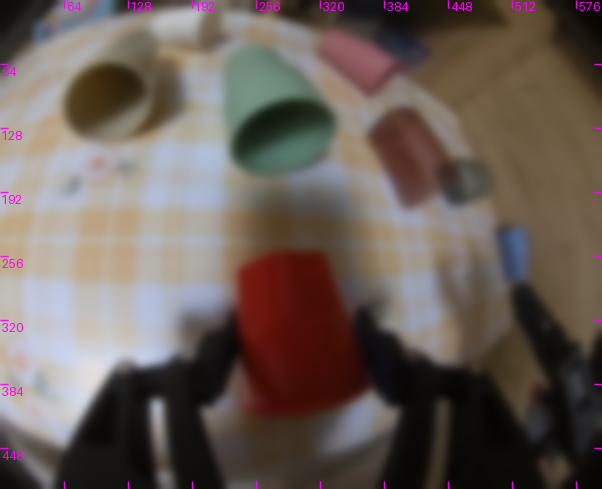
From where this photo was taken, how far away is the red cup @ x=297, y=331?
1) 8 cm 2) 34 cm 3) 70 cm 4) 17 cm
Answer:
1
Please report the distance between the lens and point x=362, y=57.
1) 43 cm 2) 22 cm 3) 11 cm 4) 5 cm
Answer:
2
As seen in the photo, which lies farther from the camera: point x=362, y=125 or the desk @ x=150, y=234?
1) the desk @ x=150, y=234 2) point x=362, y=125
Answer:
2
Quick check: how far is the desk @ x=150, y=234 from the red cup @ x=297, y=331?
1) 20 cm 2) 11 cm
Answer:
2
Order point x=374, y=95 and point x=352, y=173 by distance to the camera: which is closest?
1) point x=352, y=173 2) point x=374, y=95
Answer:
1
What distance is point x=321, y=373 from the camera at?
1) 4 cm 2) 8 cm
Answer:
2
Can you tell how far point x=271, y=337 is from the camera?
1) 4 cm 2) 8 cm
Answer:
2
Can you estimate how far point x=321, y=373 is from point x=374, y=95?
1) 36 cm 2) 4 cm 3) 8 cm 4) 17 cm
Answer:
1
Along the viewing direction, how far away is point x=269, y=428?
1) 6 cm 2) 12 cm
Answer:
2
